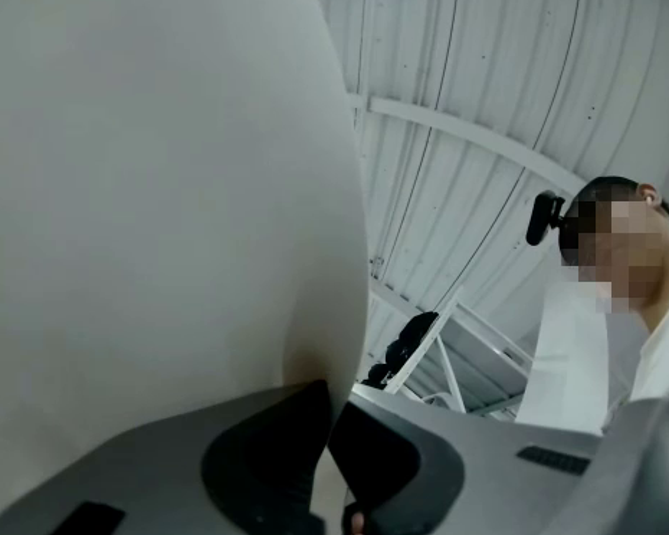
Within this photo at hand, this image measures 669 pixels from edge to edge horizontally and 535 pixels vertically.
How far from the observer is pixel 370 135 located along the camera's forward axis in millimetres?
1769

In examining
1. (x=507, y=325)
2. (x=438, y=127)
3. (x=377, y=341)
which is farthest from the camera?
(x=377, y=341)

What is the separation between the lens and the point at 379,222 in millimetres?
2240

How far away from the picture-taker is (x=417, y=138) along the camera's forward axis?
1.512 meters

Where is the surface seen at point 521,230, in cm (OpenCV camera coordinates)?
(135.0, -27.9, 130.7)

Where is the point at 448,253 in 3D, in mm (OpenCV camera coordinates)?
(1026, -130, 1856)

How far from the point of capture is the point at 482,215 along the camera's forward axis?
147.3 centimetres

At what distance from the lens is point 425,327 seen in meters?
0.870

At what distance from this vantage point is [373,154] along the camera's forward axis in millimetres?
1857

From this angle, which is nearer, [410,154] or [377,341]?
[410,154]

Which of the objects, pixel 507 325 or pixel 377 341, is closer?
pixel 507 325

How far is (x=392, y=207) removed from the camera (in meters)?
2.033

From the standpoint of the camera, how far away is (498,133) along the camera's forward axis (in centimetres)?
110.0

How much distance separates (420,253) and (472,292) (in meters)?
0.615

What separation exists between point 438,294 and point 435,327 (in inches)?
59.39

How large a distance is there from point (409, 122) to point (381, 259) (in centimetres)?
144.5

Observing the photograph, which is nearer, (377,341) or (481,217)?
(481,217)

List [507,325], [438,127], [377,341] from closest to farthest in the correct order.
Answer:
[438,127] < [507,325] < [377,341]

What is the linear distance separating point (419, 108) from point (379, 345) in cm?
333.7

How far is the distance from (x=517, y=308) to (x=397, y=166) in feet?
5.278

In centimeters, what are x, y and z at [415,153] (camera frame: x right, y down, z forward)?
(64.5, -91.5, 159.4)

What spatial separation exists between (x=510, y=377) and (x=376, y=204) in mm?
1823

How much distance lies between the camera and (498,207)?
1363 mm
